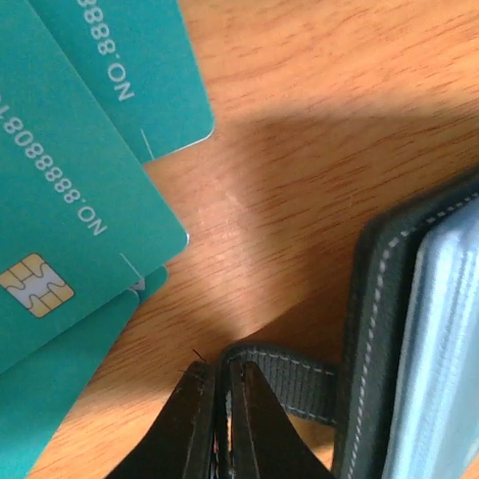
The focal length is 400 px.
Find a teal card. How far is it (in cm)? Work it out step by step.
Location: (129, 48)
Opposite edges: (90, 88), (183, 24)
Span in pixels = sqrt((183 - 90)^2 + (88 - 24)^2) = 113 px
Real span ≈ 1.8 cm
Distance = focal length * real span / span in pixels = 400 * 1.8 / 113 = 6.4 cm
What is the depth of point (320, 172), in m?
0.08
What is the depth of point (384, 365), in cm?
8.2
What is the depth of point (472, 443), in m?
0.11
